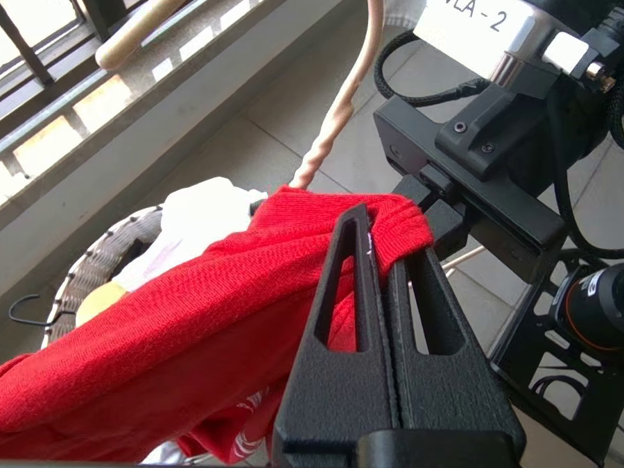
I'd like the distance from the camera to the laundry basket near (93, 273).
The depth is 68.8 cm.
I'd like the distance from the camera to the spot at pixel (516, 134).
The depth is 20.0 cm.
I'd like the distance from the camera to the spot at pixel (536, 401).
The depth is 49.8 cm.
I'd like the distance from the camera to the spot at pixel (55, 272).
The depth is 100.7 cm.
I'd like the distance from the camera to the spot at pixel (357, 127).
The depth is 117.6 cm.
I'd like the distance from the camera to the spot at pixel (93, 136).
The depth is 82.9 cm.
